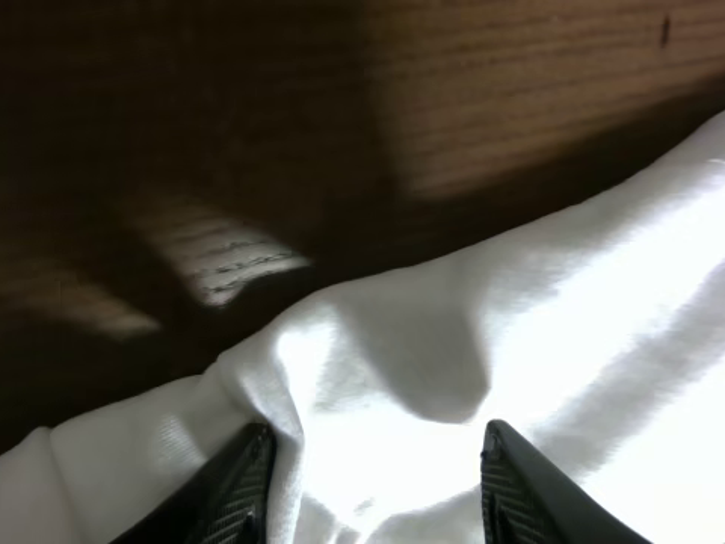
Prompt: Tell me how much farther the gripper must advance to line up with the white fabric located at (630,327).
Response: 1.0 in ahead.

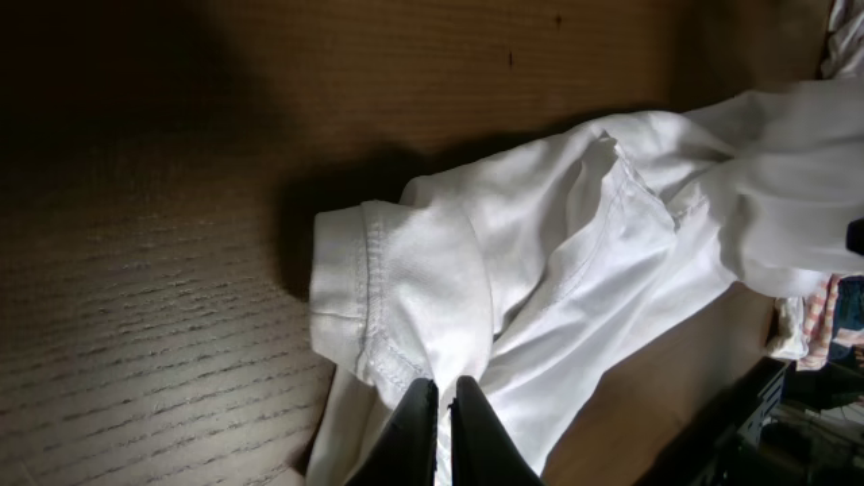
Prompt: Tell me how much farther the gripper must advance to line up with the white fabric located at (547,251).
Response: 4.1 in ahead.

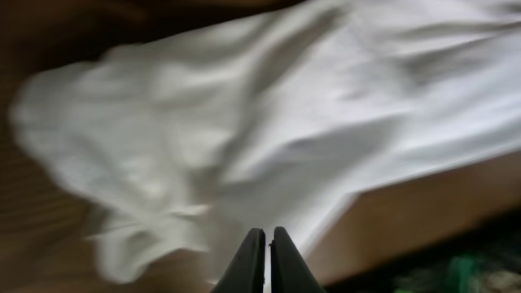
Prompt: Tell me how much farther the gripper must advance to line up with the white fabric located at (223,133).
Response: 4.0 in ahead.

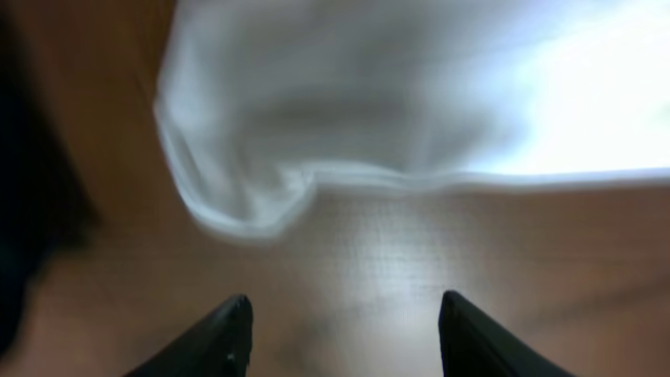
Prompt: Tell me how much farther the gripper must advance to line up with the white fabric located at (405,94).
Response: 2.9 in ahead.

